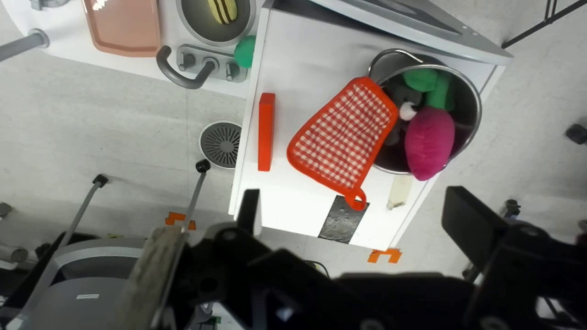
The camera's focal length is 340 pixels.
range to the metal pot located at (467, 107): 33 cm
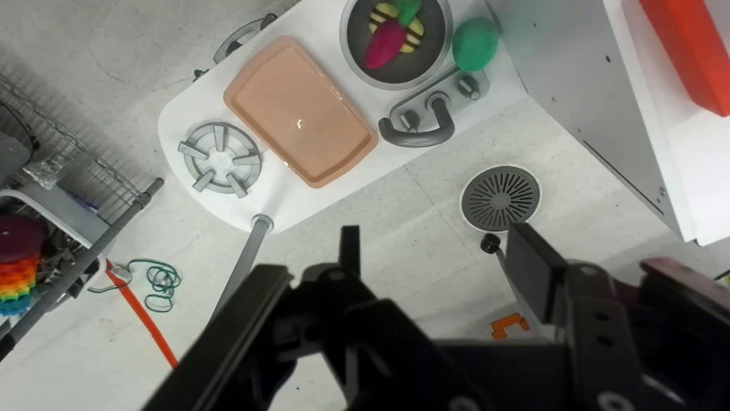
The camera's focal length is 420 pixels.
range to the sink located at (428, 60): 63 cm
